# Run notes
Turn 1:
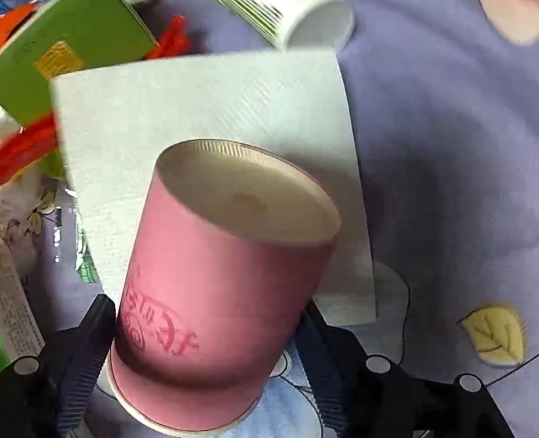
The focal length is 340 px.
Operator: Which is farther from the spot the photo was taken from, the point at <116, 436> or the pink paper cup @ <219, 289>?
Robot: the point at <116, 436>
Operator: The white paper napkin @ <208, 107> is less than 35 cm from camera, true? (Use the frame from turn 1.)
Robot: yes
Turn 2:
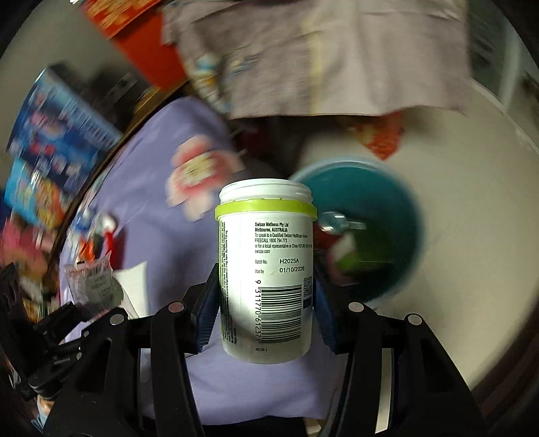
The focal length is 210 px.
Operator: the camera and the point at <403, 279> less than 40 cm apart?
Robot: yes
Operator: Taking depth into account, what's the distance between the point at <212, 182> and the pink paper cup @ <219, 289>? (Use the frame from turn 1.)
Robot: 2.9 cm
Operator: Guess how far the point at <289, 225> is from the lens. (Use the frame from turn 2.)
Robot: 9.0 cm
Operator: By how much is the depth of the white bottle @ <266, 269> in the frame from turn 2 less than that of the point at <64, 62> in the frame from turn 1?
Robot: 5.8 cm
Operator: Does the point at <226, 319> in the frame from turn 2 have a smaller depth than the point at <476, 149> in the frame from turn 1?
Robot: yes
